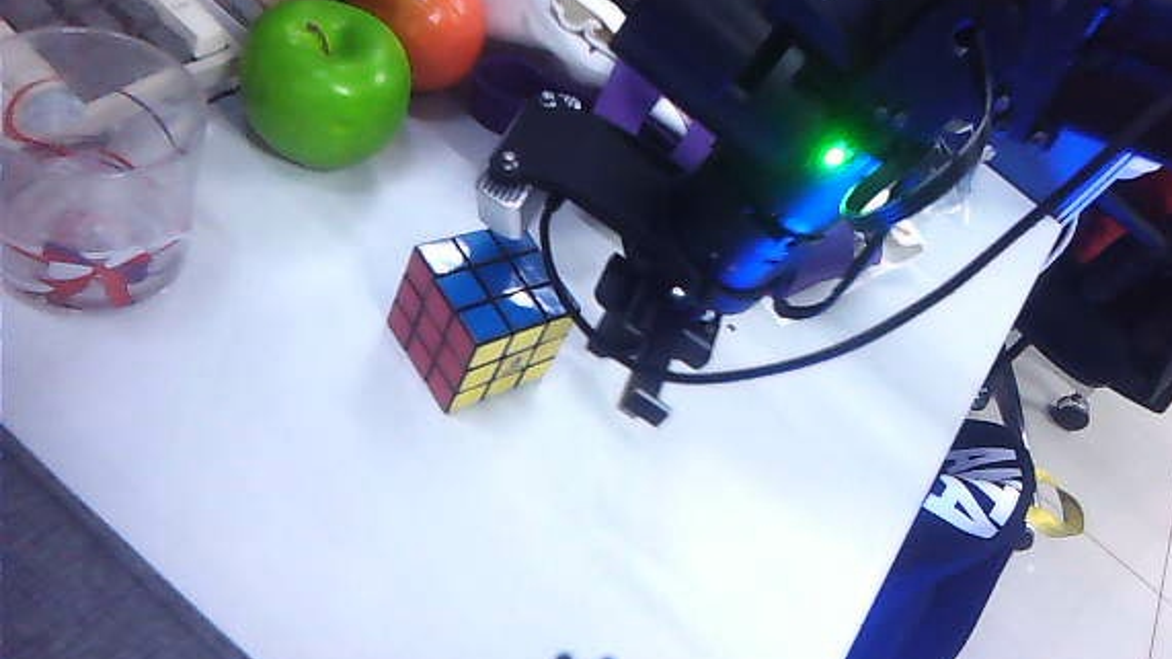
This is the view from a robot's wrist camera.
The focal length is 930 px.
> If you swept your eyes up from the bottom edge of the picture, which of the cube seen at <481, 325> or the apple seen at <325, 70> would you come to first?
The cube.
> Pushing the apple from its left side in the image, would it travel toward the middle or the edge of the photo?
The middle.
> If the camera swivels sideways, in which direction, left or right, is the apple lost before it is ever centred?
Right.
